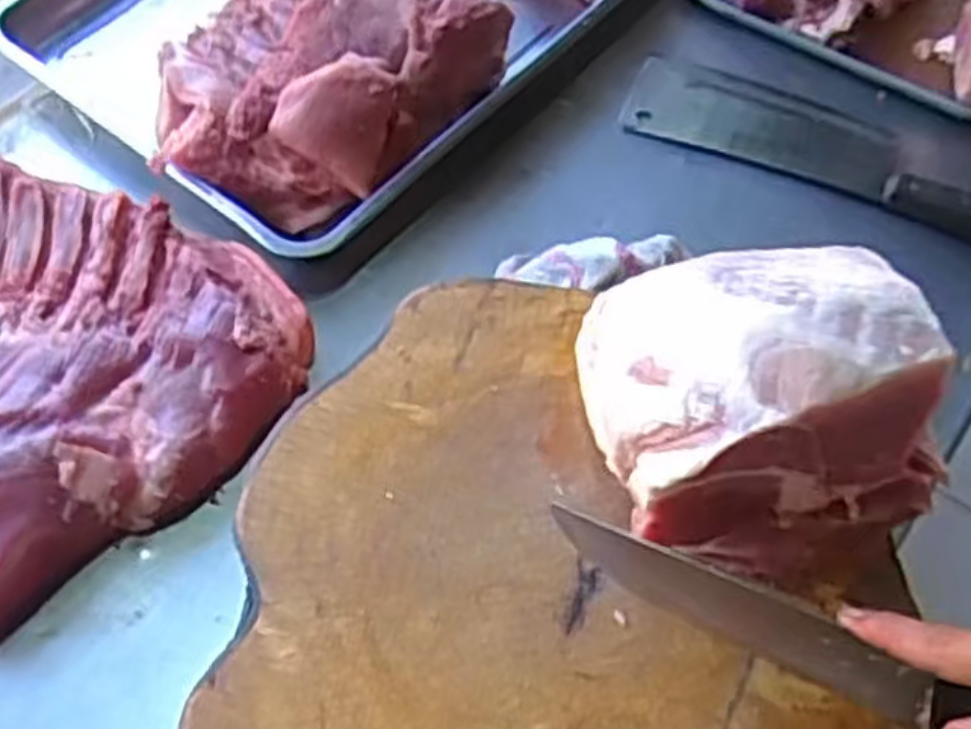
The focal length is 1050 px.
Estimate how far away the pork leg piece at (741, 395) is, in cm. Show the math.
Endpoints: (576, 366), (953, 366)
Actual size ≈ 19.9 cm
Size in pixels = 953 − 576 = 377 px
Depth = focal length × actual size ÷ size in pixels = 1050 × 19.9 ÷ 377 = 55.4 cm
